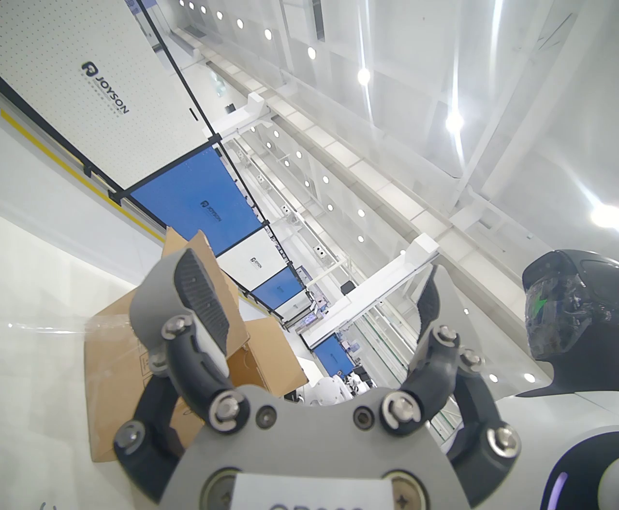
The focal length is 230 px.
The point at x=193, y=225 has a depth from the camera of 110.1 in.
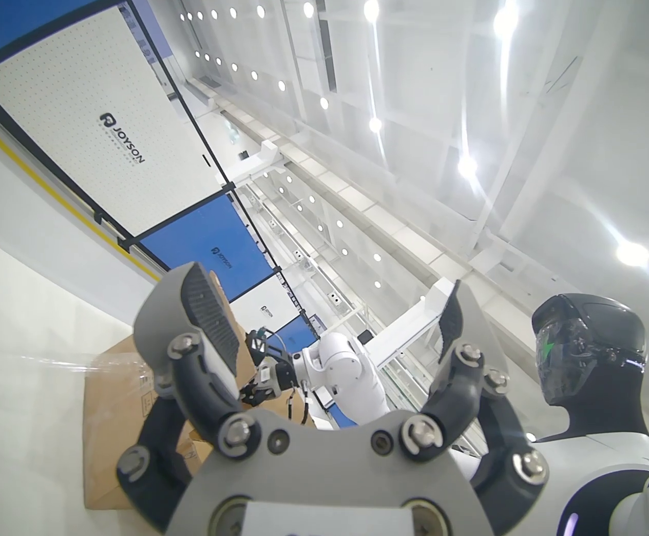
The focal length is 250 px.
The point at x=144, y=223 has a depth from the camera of 88.6 in.
